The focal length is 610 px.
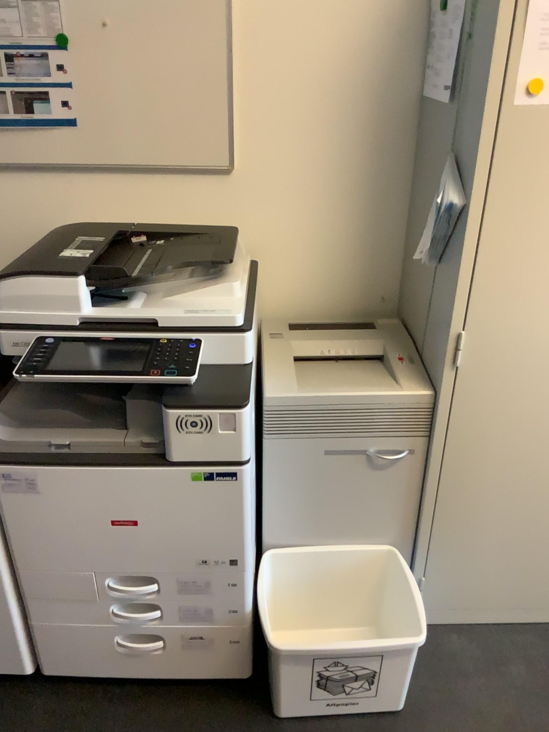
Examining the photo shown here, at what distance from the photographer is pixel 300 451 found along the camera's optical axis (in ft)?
5.24

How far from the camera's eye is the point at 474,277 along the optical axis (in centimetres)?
139

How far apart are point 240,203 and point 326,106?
359mm

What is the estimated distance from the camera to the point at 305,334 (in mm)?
1777

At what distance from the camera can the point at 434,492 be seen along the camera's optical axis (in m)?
1.66

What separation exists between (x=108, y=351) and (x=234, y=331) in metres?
0.28

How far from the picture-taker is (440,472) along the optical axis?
1622 millimetres

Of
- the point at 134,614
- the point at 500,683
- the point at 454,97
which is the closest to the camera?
the point at 454,97

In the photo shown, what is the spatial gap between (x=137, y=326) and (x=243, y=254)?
544mm

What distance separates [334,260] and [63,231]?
0.79 meters

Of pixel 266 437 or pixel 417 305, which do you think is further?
pixel 417 305

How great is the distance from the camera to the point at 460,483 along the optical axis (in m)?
1.64

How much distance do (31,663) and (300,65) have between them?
1.77 meters

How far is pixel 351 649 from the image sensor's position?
4.98 ft

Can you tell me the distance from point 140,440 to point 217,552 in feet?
1.11

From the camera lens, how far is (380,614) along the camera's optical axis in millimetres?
1830

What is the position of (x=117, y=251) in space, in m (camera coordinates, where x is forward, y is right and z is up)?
(1.51, -0.39, 0.27)

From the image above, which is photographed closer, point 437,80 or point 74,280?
point 74,280

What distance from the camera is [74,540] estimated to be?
1446 millimetres

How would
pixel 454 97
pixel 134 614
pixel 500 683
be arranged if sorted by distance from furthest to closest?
pixel 500 683 → pixel 134 614 → pixel 454 97

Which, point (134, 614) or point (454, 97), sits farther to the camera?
point (134, 614)

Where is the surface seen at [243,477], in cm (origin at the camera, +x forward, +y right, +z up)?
(137, -7, -27)

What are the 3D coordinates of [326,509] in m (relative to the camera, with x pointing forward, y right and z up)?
(1.69, 0.15, -0.42)
